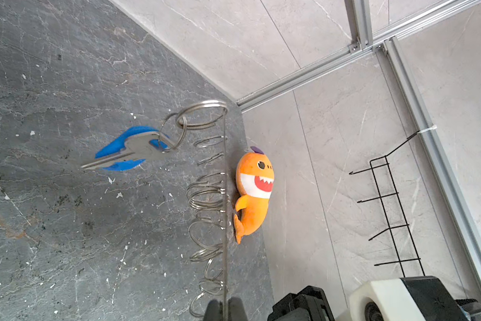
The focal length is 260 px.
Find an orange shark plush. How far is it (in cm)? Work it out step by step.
Location: (254, 166)
Opposite edges: (252, 232), (256, 147)
Apparent span = √((256 − 252)² + (232 − 147)²) = 85 px
Physical span ≈ 21.3 cm
Depth = focal length × physical span / apparent span = 260 × 21.3 / 85 = 65.2 cm
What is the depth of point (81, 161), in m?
0.36
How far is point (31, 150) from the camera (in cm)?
30.9
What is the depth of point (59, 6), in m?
0.39
